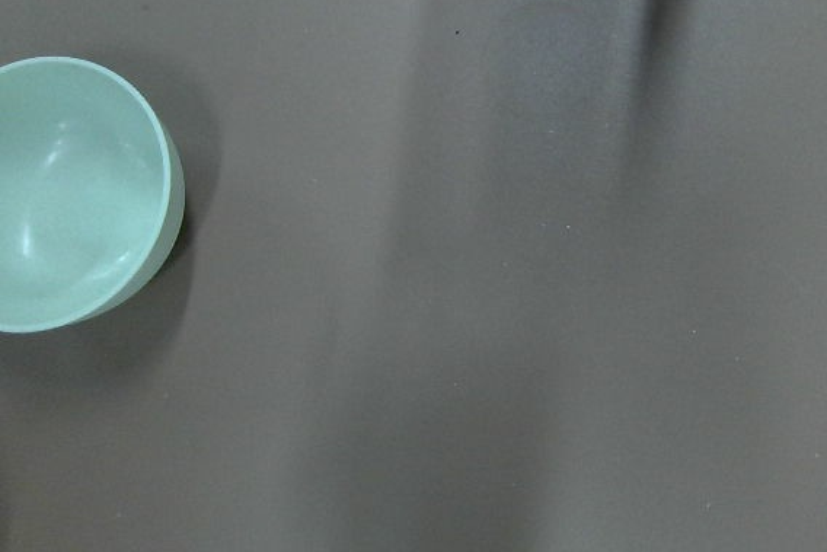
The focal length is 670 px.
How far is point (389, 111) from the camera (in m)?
0.370
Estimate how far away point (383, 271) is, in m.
0.357
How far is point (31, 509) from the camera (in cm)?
35.3
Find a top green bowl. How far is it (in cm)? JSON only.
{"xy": [92, 182], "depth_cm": 37.1}
